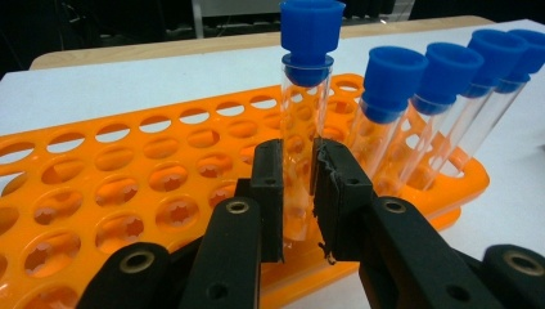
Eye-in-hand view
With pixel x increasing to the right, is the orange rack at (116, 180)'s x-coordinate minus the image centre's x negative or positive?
negative

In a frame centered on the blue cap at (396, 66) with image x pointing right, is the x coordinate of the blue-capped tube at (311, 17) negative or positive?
negative

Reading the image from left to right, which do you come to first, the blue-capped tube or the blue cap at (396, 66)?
the blue-capped tube

